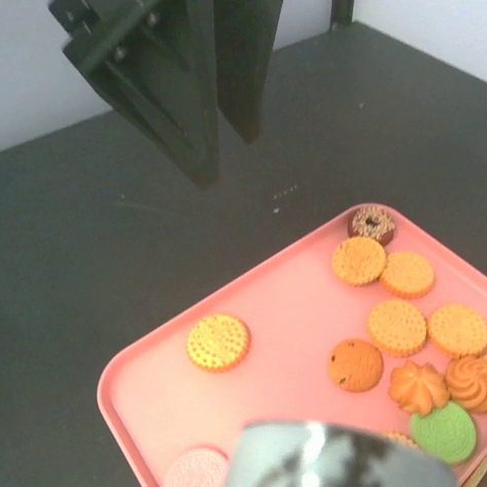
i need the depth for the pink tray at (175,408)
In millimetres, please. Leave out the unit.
311
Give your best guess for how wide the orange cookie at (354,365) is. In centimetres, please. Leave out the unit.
4.1
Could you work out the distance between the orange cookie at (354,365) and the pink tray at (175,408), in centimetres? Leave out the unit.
13.3
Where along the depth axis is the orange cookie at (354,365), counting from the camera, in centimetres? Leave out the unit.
32.6
